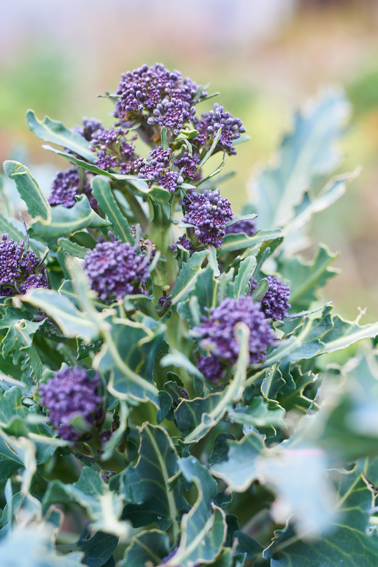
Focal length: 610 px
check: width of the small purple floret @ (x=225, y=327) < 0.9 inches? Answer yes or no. no
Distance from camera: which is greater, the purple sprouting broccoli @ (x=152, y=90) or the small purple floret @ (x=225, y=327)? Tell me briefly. The more distant is the purple sprouting broccoli.
